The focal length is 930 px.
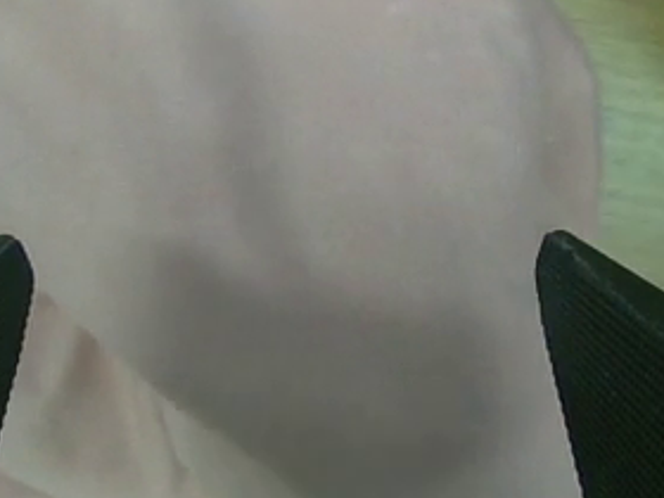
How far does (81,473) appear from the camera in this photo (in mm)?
291

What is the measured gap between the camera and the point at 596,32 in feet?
0.894

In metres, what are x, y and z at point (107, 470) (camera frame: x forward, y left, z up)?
(0.291, 0.068, -0.066)

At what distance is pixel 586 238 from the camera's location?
0.264 meters

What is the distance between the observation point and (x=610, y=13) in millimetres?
272

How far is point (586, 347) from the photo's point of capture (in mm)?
127

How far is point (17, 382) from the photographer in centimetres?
28.6

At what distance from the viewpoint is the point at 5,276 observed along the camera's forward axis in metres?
0.139

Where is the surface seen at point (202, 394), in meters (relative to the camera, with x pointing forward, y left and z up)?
(0.228, 0.031, -0.034)

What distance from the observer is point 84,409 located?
28.8 cm

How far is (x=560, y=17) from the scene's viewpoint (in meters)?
0.266
